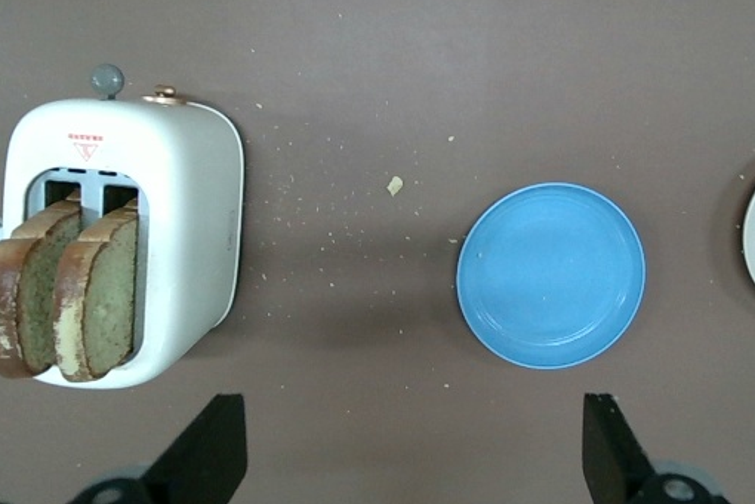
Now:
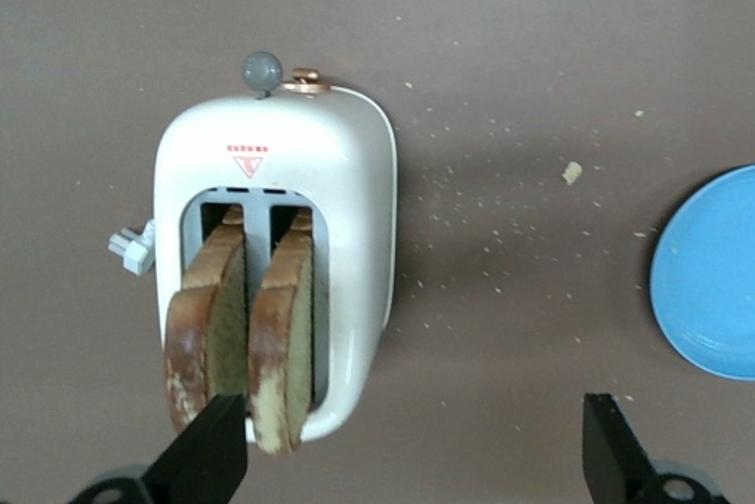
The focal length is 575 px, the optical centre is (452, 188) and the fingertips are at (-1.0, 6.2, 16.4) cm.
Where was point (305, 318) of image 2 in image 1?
[124, 276]
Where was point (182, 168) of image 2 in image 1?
[30, 150]
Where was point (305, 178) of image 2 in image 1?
[132, 163]
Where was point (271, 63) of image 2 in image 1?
[114, 73]
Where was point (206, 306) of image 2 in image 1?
[26, 251]
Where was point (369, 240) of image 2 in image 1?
[187, 218]
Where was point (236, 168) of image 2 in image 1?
[75, 152]
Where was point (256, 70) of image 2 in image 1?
[101, 77]
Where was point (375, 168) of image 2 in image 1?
[203, 163]
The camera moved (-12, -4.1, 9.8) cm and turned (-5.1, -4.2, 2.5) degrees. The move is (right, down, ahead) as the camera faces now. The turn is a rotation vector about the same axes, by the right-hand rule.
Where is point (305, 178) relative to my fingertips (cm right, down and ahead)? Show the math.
Same point in image 1: (132, 163)
Lens distortion: small
Without the rotation = (132, 163) rotated by (5.1, 4.2, -2.5) degrees = (181, 126)
Shift in x = 181 - 305 = -124 px
Pixels from centre = 181 - 452 = -271 px
Depth = (focal length * move right - pixels from centre * move ahead) / shift = (575 * (-12) - (-271) * 9.8) / (-124) = (-6900 - (-2655.8)) / (-124) = -4244.2 / (-124) = 34.2 cm
Right of the camera = (x - centre x) * depth / focal length = (305 - 452) * 34.2 / 575 = -8.7 cm
Down from the camera = (y - centre y) * depth / focal length = (178 - 188) * 34.2 / 575 = -0.6 cm
Offset = (right, down, depth) - fingertips = (-8.7, -0.6, 34.2) - (-1.0, 6.2, 16.4) = (-7.7, -6.8, 17.8) cm
Between the fingers? no
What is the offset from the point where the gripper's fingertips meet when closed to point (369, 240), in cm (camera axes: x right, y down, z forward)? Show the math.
Same point in image 1: (187, 218)
Lens distortion: small
Without the rotation = (187, 218) rotated by (5.1, 4.2, -2.5) degrees = (237, 177)
Shift in x = 237 - 369 = -132 px
Pixels from centre = 237 - 452 = -215 px
Depth = (focal length * move right - pixels from centre * move ahead) / shift = (575 * (-12) - (-215) * 9.8) / (-132) = (-6900 - (-2107)) / (-132) = -4793 / (-132) = 36.3 cm
Right of the camera = (x - centre x) * depth / focal length = (369 - 452) * 36.3 / 575 = -5.2 cm
Down from the camera = (y - centre y) * depth / focal length = (240 - 188) * 36.3 / 575 = 3.3 cm
Offset = (right, down, depth) - fingertips = (-5.2, 3.3, 36.3) - (-1.0, 6.2, 16.4) = (-4.2, -2.9, 19.9) cm
Between the fingers? no
